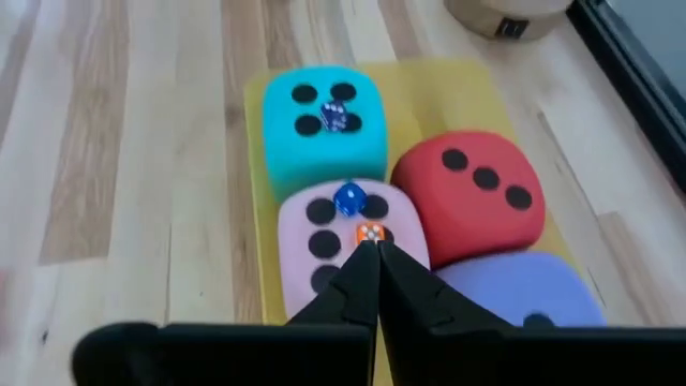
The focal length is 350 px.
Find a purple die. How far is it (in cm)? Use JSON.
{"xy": [334, 114], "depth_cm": 20.9}
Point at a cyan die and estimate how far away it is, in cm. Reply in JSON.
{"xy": [317, 154], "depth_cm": 21.1}
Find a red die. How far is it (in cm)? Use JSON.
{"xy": [465, 177], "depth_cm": 21.1}
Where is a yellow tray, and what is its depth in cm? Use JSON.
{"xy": [440, 94], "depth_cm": 34.7}
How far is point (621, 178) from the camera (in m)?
0.321
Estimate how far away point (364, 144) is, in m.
0.216
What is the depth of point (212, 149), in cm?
30.0
